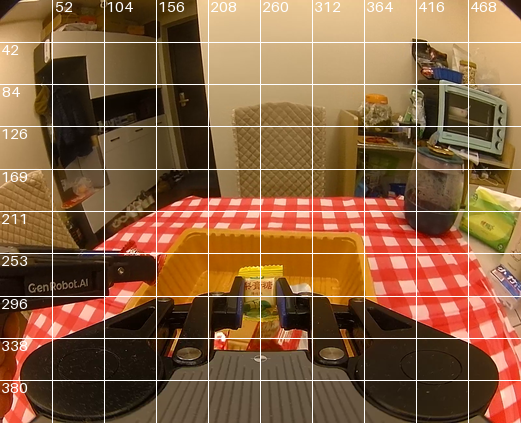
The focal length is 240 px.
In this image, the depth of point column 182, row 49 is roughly 2.39 metres.
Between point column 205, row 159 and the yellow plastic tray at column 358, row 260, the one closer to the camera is the yellow plastic tray at column 358, row 260.
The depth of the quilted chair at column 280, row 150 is 1.08 metres.
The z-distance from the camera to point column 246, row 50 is 1.05 metres.
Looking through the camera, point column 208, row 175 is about 3.03 metres away.
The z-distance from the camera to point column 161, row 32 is 2.16 metres.
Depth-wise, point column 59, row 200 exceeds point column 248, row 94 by 0.50 metres.
